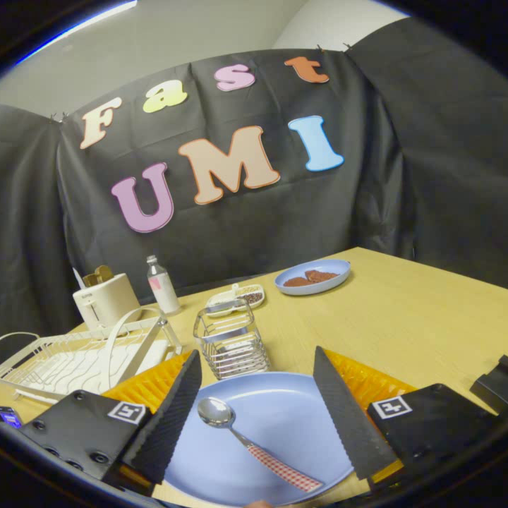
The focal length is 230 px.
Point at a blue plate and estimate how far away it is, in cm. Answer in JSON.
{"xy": [328, 265], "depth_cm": 65.4}
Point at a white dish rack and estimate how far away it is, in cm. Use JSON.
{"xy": [83, 360], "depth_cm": 38.1}
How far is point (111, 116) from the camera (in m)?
0.788
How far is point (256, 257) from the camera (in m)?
0.978
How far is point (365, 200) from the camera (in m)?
0.872
